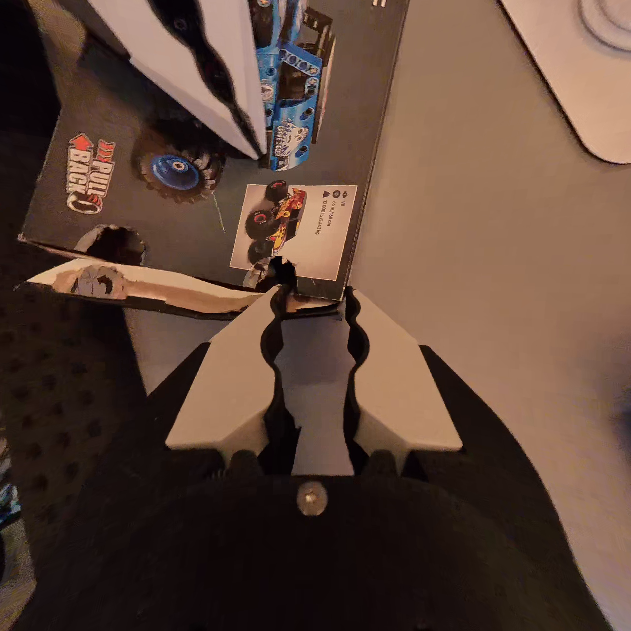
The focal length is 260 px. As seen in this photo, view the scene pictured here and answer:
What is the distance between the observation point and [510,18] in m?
0.22

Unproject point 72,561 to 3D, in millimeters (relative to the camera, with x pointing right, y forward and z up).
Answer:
(-41, 45, -41)

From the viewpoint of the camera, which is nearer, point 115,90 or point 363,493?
point 363,493

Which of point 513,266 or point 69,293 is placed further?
point 513,266

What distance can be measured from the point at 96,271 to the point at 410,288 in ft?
0.66

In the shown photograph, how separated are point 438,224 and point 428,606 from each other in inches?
8.37

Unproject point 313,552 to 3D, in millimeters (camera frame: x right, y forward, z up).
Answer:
(0, 43, -38)

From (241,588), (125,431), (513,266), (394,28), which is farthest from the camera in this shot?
(513,266)

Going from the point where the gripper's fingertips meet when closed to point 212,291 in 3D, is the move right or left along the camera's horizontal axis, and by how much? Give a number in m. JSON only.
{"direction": "left", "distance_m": 0.059}

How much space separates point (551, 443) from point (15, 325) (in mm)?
392

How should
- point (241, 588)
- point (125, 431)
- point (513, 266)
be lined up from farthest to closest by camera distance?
1. point (513, 266)
2. point (125, 431)
3. point (241, 588)

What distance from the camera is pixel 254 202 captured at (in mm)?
156

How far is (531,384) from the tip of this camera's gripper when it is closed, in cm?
16.5

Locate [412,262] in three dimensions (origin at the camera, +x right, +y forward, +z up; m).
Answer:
(0.073, 0.200, 0.040)

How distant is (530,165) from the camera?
201 millimetres

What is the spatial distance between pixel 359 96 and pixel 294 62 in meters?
0.04

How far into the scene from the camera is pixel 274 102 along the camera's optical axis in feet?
0.51

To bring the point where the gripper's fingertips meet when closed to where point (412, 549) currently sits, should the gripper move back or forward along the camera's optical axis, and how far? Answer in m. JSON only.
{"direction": "back", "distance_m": 0.109}

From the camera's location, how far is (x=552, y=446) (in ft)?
0.58

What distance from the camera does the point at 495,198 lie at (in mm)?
200

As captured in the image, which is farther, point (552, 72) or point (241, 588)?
point (552, 72)

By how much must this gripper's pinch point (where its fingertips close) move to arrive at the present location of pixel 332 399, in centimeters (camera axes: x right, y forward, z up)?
(1.2, 4.1, -7.6)

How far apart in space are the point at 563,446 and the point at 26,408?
0.37m

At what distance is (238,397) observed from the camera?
0.240ft

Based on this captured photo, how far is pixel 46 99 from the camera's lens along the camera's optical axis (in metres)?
0.23

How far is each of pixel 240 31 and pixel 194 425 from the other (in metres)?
0.17

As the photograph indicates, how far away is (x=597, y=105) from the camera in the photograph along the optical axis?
199 mm
